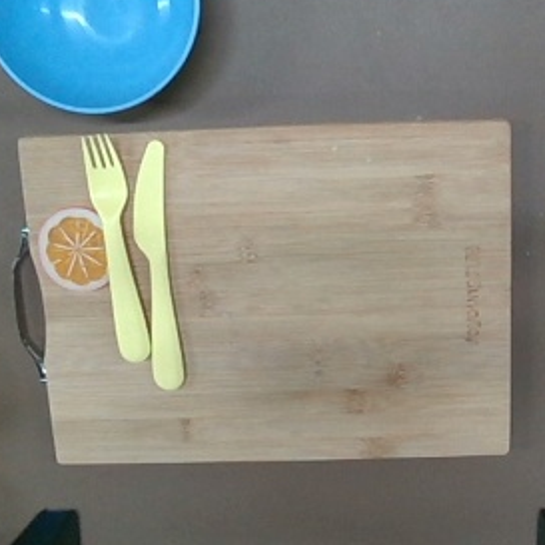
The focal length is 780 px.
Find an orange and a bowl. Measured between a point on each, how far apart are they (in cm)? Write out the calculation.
Orange: at (70, 236), depth ≈ 52.4 cm
Bowl: at (88, 4), depth ≈ 49.5 cm
Gap in the image plane ≈ 15.0 cm
Depth gap = 52.4 − 49.5 = 2.9 cm
Straight-line distance = √(gap in the image plane² + depth gap²) = √(15.0² + 2.9²) = 15.3 cm
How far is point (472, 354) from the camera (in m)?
0.538
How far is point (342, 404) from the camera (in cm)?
54.8
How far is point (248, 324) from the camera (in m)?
0.537
